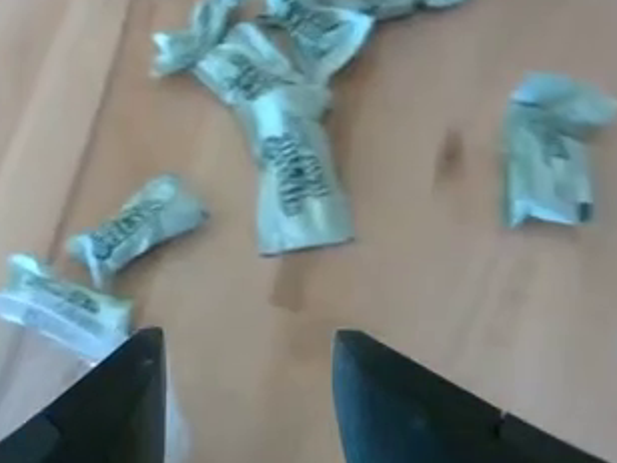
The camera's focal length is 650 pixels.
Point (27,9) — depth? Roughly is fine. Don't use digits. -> two hundred ninety-two millimetres
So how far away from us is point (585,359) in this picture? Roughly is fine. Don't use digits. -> two hundred thirteen millimetres
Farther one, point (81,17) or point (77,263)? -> point (81,17)
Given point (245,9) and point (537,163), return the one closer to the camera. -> point (537,163)
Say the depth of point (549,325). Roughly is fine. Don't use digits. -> two hundred seventeen millimetres
